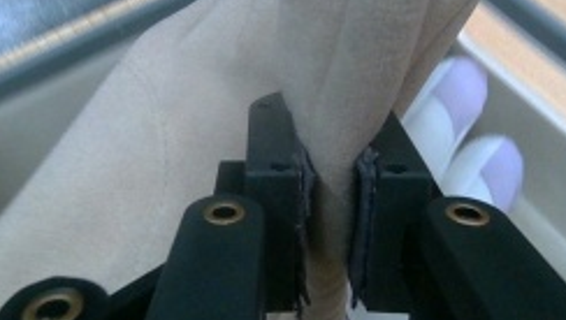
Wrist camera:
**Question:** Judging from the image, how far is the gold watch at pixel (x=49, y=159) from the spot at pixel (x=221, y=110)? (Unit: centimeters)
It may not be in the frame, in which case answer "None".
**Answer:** None

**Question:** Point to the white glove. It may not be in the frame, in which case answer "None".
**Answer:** (x=462, y=86)

